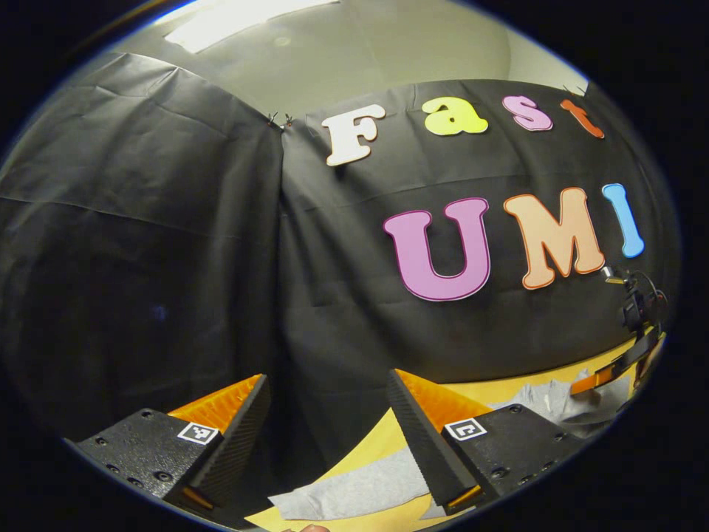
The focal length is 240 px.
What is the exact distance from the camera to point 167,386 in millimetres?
293

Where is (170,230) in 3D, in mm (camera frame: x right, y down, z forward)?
(-370, -85, 370)

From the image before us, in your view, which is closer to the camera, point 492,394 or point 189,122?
point 189,122

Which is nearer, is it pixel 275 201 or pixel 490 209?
pixel 490 209

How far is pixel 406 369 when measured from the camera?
71.2 centimetres

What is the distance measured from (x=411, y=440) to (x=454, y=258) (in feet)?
2.129

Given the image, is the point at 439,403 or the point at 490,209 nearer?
the point at 439,403

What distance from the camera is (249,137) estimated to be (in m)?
0.677

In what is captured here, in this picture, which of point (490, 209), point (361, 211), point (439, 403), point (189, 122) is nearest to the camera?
point (439, 403)

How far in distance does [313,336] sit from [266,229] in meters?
0.435

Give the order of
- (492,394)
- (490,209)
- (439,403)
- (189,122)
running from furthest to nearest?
1. (490,209)
2. (492,394)
3. (189,122)
4. (439,403)

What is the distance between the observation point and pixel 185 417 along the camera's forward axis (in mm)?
65

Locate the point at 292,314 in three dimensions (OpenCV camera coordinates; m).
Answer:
(-0.210, 0.190, 0.778)

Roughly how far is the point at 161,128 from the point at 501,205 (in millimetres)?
955

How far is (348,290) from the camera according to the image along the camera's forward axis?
2.542 ft

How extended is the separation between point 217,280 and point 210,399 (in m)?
0.462

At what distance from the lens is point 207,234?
1.537 ft

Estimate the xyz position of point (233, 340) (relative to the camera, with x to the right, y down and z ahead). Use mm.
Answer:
(-293, 211, 496)

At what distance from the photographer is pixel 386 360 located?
2.391 ft

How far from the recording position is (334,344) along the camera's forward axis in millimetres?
750

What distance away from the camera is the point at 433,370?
679 millimetres

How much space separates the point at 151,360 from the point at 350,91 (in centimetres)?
137.5

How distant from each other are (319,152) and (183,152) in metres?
0.564
